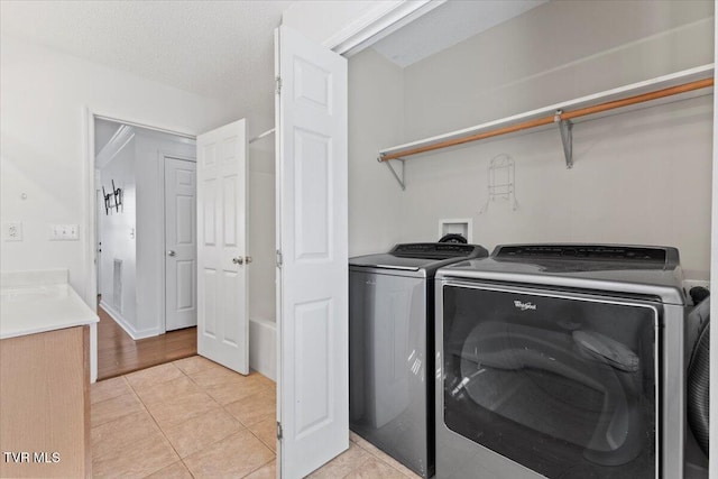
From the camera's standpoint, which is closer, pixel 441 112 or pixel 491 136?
pixel 491 136

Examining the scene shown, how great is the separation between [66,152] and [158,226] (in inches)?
61.8

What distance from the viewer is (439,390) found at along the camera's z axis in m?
1.45

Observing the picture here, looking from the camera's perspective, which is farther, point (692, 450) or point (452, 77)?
point (452, 77)

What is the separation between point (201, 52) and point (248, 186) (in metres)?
0.98

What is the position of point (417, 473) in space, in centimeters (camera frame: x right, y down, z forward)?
(27, 108, 153)

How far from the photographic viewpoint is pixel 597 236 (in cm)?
174

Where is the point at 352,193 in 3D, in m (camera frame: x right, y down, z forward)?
(-0.04, -0.31, 2.27)

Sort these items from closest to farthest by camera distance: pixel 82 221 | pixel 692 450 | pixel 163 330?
pixel 692 450, pixel 82 221, pixel 163 330

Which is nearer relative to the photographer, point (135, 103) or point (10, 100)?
point (10, 100)

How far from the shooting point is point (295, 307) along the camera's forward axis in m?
1.49

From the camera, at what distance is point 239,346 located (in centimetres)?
262

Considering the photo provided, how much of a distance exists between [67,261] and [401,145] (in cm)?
247

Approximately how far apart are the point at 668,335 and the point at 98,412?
2801mm

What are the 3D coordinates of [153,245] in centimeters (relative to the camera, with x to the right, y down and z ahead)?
(-231, 6, 372)

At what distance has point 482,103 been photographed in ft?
7.25

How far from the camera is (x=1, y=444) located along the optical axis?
3.19 feet

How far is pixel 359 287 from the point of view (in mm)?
1811

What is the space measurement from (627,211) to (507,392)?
3.70 ft

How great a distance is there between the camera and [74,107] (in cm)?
232

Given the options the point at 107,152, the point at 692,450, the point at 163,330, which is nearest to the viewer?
the point at 692,450

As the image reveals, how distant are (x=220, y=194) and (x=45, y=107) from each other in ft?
3.95

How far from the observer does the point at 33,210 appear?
2158mm
